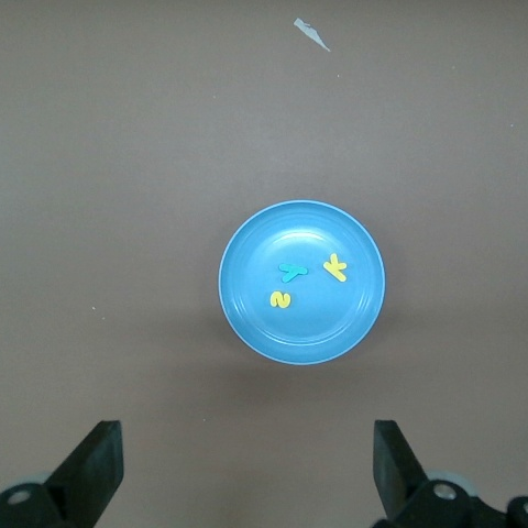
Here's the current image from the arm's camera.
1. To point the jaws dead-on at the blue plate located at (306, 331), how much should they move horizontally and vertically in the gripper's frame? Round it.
To line the gripper up with the blue plate located at (306, 331) in its own frame, it should move 0.05 m to the right and 0.05 m down.
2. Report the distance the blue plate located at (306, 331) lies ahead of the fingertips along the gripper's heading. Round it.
Roughly 0.36 m.
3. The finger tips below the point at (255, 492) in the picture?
No.
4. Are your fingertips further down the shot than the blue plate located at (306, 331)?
Yes.
